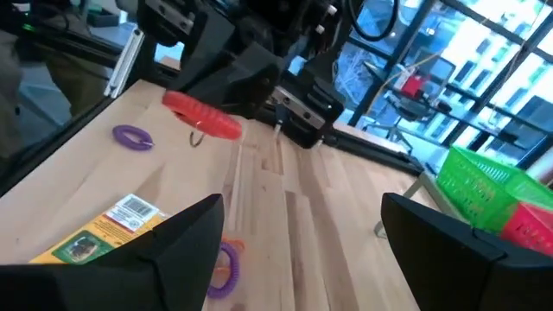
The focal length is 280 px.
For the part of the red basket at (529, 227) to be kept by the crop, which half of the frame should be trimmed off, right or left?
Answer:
left
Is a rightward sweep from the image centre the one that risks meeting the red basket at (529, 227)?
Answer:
yes
